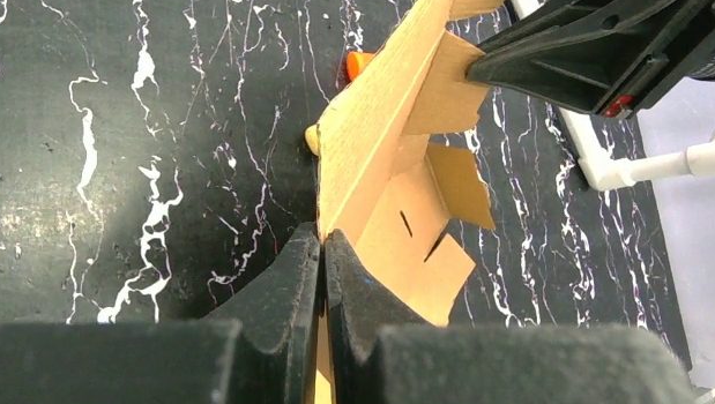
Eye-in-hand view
<question>Pick the nearer of the point at column 453, row 171 and the point at column 68, row 121.</question>
<answer>The point at column 68, row 121</answer>
<question>Give the depth of the point at column 709, row 240 relative to the camera. (in metres)</question>
<answer>Approx. 0.725 meters</answer>
<question>Tell me how much more distant the point at column 188, row 170 is than the point at column 39, row 139. (in metres)</question>
<answer>Approx. 0.052 meters</answer>
<question>Does the point at column 713, row 357 fall at a range of less than 1 meter from the camera? Answer yes or no.</question>
<answer>Yes</answer>
<question>please estimate depth for the point at column 436, row 209
(in metres)</question>
<answer>Approx. 0.447 meters</answer>
<question>How far would I have to move to get from the point at column 453, row 171 to the point at column 713, row 357 in a straight line? (in metres)</question>
<answer>Approx. 0.585 meters</answer>
